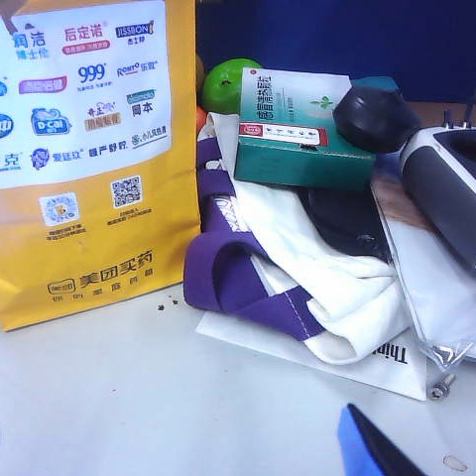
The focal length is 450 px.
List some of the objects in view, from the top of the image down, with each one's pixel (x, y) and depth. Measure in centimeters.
green fruit: [221, 87]; 49.5 cm
black computer mouse: [374, 120]; 34.2 cm
green medicine box: [289, 135]; 36.0 cm
white and purple cloth: [258, 256]; 30.9 cm
white paper card: [398, 366]; 29.1 cm
metal screw: [440, 390]; 27.5 cm

